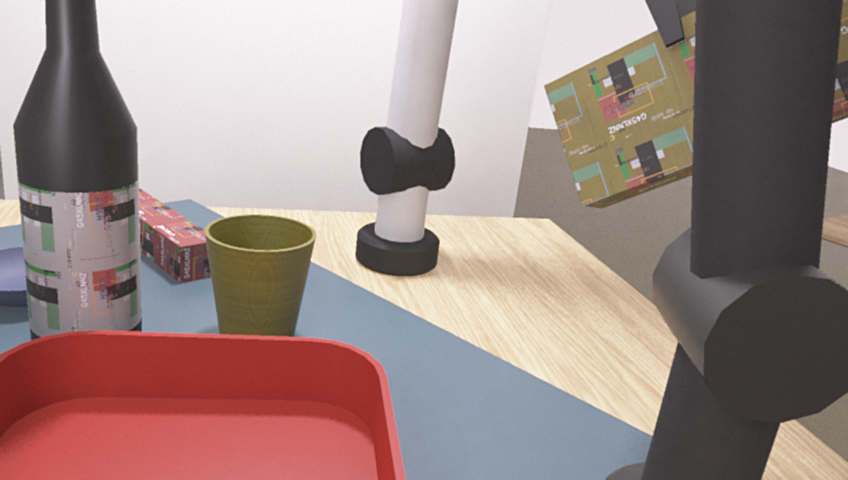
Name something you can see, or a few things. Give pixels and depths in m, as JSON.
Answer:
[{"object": "cup", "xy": [259, 276], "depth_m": 0.546}]

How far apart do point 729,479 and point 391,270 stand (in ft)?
1.505

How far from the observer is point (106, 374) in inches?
19.23

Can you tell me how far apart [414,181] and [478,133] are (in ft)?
1.391

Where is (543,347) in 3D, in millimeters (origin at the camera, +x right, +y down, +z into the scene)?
(112, 101, 652)

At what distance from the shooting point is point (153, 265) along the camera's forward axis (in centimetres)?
72.2

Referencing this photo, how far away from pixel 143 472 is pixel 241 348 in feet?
0.342

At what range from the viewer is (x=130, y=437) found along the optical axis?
456 millimetres

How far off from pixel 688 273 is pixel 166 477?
327 mm

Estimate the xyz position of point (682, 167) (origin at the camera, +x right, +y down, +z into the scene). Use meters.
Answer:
(0.168, -0.047, 0.451)

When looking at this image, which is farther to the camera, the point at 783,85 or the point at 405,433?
the point at 405,433

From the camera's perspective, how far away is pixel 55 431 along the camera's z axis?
1.487ft

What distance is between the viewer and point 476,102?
1122 mm

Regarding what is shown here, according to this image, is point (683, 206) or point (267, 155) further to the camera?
point (683, 206)

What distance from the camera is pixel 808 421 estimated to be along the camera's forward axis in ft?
5.787

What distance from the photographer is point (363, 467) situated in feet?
1.494

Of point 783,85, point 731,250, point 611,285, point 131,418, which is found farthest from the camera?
point 611,285

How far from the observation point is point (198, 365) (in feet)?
1.629
